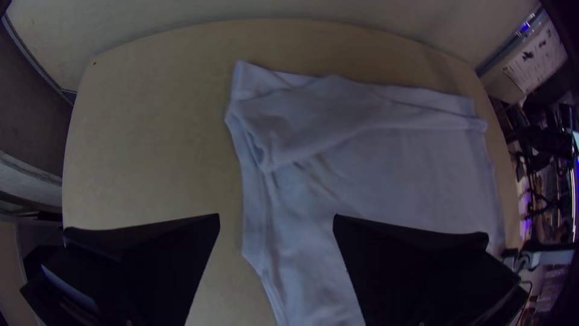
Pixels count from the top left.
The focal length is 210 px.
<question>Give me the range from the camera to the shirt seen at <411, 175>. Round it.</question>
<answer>I'd say 28 centimetres.</answer>
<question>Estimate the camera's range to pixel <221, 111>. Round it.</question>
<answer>The camera is 27 centimetres from pixel <221, 111>.</answer>
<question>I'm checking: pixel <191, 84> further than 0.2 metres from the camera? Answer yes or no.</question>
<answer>Yes.</answer>
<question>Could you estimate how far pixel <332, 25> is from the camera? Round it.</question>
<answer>I'd estimate 37 centimetres.</answer>
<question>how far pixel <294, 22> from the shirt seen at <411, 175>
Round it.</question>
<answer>They're about 36 centimetres apart.</answer>
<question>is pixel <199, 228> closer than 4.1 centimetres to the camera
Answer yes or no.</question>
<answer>No.</answer>
